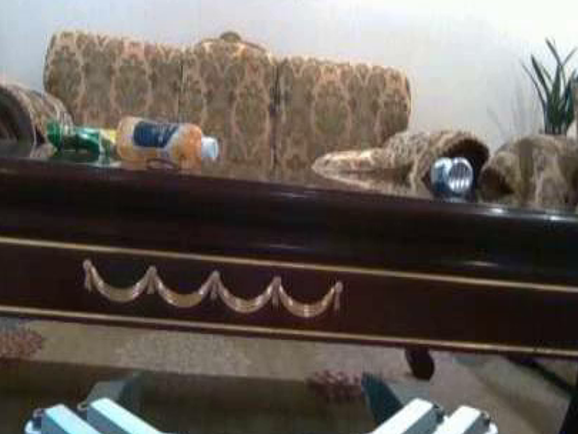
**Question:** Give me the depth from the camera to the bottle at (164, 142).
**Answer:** 84.5 centimetres

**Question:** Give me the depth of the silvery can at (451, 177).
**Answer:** 102.3 centimetres

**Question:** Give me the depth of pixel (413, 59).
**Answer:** 303.5 centimetres

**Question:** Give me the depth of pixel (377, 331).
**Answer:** 86.7 centimetres

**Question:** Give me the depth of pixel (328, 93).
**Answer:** 262.4 centimetres

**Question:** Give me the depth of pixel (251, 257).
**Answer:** 81.1 centimetres

